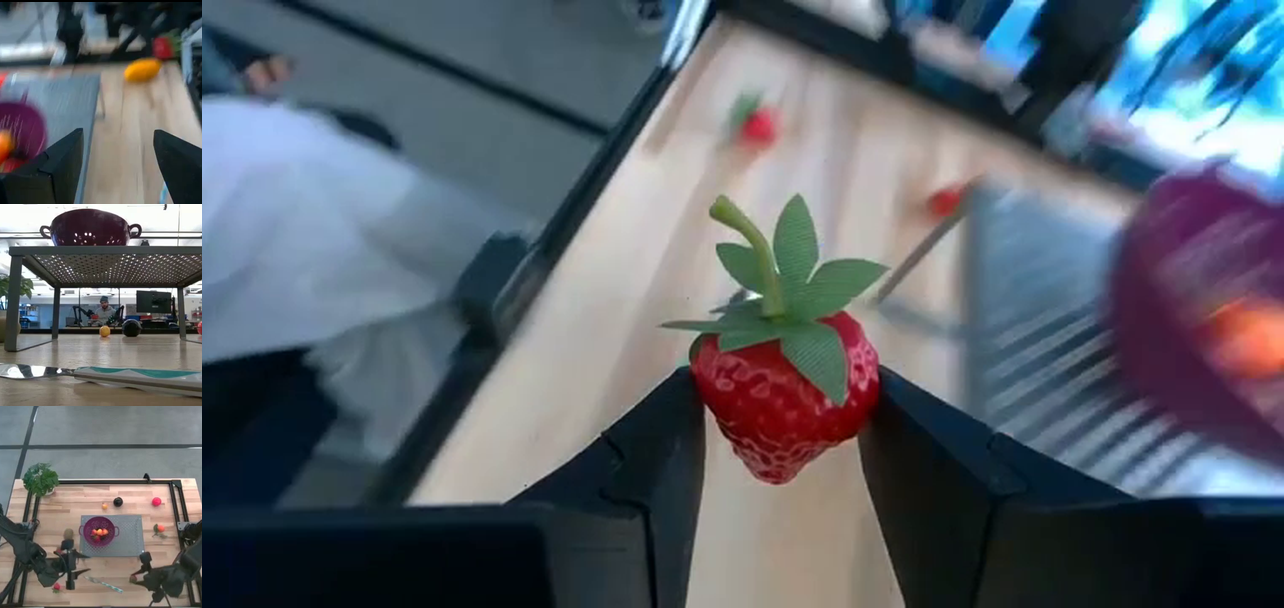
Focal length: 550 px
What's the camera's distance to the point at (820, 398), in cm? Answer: Roughly 8.9 cm from the viewpoint.
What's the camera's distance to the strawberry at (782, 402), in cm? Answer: Roughly 8.9 cm from the viewpoint.
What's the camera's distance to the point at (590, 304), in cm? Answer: Roughly 36.2 cm from the viewpoint.
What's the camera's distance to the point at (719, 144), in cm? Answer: Roughly 48.2 cm from the viewpoint.
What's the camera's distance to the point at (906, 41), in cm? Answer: Roughly 56.7 cm from the viewpoint.
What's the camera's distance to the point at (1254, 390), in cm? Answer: Roughly 19.3 cm from the viewpoint.
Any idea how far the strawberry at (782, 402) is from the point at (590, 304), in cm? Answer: Roughly 29.3 cm.
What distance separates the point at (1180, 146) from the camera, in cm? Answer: Its depth is about 72.1 cm.
